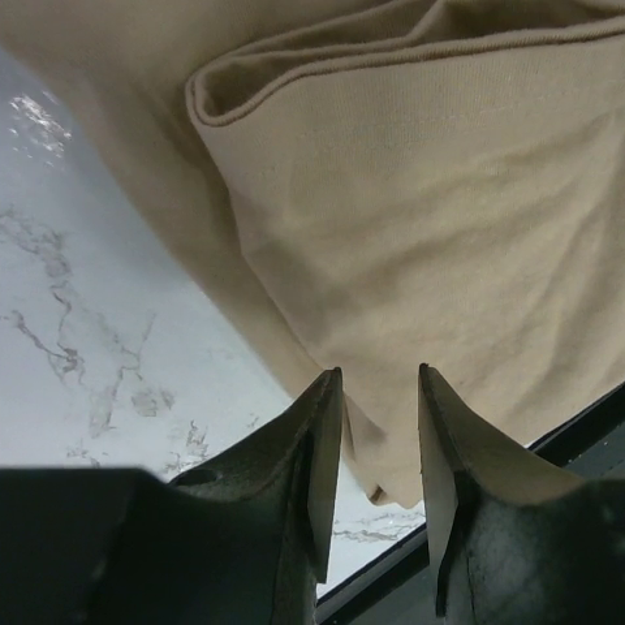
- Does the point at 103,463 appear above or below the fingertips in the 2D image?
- Below.
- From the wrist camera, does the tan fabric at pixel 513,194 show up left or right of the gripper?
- Right.
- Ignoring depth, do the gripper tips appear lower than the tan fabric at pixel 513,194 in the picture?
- Yes.
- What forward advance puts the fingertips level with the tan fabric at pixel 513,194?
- About 2.1 inches.
